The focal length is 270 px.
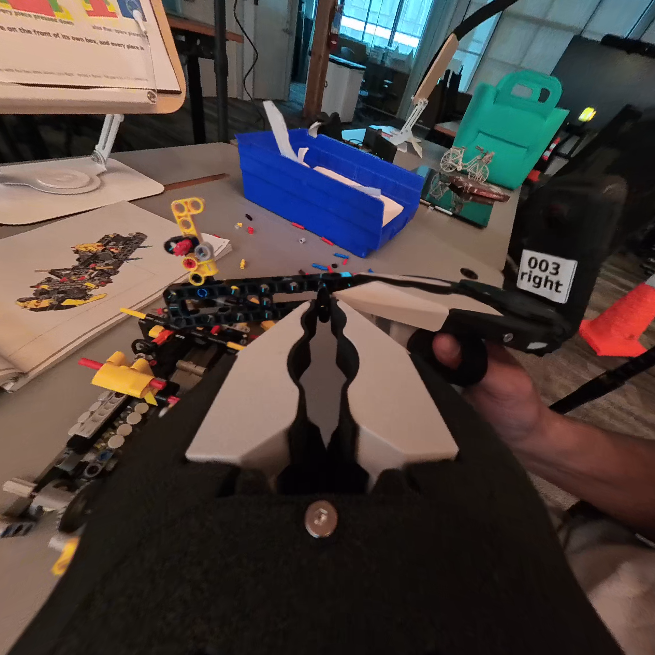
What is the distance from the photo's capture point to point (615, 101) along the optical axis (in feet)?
12.782

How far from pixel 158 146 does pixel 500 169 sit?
253.9cm

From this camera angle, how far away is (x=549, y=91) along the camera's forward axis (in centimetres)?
94.1

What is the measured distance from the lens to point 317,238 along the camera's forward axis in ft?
1.585

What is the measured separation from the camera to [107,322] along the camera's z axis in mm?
266

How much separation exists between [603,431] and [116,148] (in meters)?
2.912

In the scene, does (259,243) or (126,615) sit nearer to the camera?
(126,615)

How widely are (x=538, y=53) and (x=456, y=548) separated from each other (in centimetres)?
765.1

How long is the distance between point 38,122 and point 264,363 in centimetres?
285.2

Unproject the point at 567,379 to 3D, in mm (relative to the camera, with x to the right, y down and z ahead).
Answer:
(1291, 280, 1477)

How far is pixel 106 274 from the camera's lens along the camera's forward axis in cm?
31.2

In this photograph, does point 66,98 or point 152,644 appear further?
point 66,98

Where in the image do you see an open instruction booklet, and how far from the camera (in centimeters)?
(81, 273), 30.5 centimeters

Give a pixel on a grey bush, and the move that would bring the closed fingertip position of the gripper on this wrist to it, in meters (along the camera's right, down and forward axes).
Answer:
(204, 252), offset (-0.064, -0.025, -0.010)

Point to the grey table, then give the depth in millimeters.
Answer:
(443, 244), 586 millimeters

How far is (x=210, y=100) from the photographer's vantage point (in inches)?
145.06

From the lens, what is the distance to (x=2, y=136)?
49.55 inches

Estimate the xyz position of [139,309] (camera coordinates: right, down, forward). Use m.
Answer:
(-0.199, -0.019, 0.290)

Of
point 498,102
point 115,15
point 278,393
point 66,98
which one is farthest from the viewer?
point 498,102

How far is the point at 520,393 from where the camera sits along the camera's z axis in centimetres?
18.1
